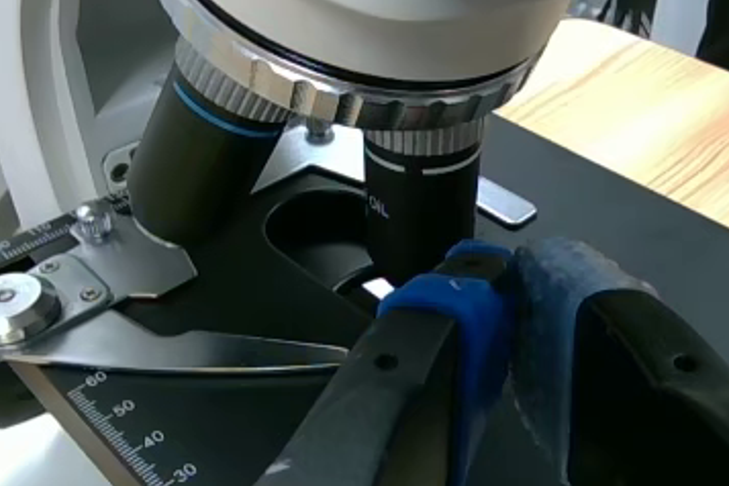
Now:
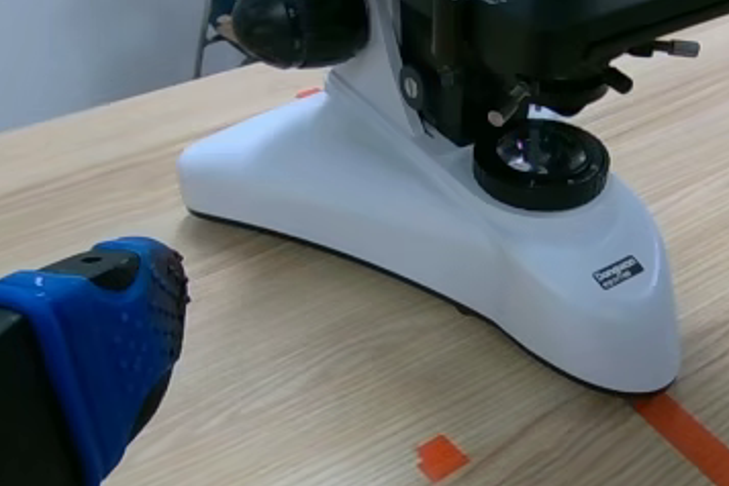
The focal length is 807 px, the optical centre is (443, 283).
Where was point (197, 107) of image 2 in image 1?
out of view
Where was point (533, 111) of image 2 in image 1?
hidden
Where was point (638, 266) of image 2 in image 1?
out of view
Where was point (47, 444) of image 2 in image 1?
on the gripper
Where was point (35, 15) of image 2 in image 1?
out of view
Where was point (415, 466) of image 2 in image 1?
out of view
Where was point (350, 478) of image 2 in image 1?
out of view
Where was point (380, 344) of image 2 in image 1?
out of view
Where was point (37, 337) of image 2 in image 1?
on the gripper
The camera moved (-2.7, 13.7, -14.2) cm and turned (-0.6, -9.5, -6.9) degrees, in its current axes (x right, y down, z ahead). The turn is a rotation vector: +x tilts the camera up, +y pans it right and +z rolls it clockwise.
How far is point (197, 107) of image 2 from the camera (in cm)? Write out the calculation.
Same point in image 1: out of view, so can't triangulate
Depth by eye ≈ 57.6 cm
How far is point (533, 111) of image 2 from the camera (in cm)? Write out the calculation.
Same point in image 1: hidden, so can't triangulate
Depth by eye ≈ 39.2 cm
